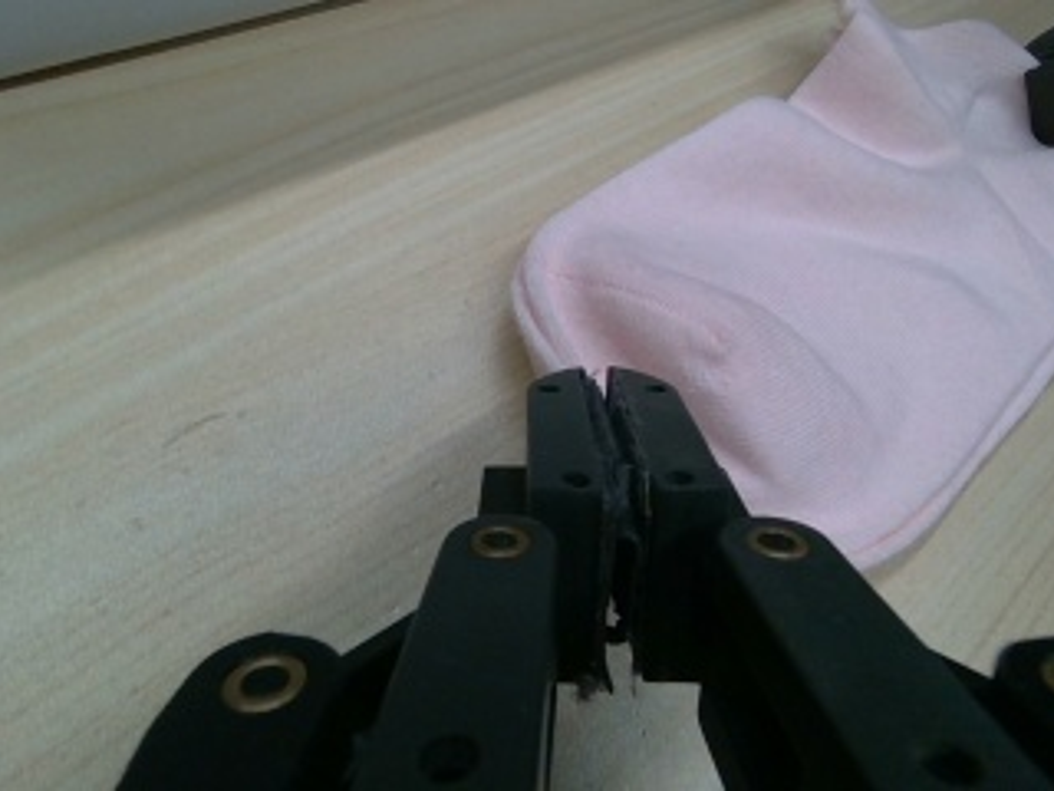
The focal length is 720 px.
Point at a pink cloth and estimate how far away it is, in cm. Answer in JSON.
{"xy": [854, 265], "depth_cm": 14.4}
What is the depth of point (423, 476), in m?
0.11
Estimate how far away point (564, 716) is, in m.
0.10
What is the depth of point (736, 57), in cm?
18.6
